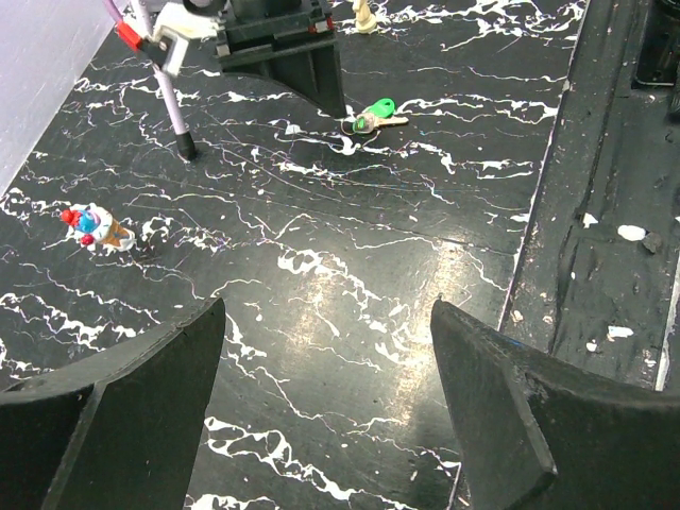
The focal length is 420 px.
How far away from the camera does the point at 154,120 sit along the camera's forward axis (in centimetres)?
55.1

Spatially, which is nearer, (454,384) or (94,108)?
(454,384)

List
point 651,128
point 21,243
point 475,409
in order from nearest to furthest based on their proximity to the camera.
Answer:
point 475,409 → point 651,128 → point 21,243

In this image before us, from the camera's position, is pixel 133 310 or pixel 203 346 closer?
pixel 203 346

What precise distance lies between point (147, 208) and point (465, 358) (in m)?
0.462

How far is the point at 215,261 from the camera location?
1.385 ft

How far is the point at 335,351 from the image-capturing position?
342mm

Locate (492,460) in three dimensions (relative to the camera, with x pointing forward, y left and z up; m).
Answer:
(0.094, -0.036, -0.046)

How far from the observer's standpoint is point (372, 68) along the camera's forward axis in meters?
0.449

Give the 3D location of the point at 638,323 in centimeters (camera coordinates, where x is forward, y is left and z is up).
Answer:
(27.8, -20.7, -4.4)

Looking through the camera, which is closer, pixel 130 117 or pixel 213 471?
pixel 213 471

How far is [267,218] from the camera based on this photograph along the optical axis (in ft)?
1.377

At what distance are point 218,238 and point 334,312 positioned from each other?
15.7 cm

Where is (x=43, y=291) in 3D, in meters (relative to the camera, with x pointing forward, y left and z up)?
(0.497, 0.349, -0.040)

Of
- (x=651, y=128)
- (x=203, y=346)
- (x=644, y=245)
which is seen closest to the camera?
(x=203, y=346)

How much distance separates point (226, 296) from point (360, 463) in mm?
193

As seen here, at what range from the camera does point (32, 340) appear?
1.544 feet

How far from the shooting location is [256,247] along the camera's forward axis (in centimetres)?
41.1

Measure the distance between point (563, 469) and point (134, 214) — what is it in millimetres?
514

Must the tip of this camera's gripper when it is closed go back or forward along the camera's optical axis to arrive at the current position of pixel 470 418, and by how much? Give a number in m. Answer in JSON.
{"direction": "back", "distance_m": 0.041}

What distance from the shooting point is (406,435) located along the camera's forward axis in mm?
299

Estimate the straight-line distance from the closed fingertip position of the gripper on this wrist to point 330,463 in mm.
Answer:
209

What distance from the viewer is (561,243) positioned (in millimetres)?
319

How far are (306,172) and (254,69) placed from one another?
11.4 centimetres

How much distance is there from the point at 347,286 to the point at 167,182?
27.4cm

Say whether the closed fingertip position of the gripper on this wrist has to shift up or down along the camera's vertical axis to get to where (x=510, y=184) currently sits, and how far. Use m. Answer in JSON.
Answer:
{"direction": "up", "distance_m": 0.080}

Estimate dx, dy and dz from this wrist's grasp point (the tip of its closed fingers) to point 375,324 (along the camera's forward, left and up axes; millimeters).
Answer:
(189, -37, -36)
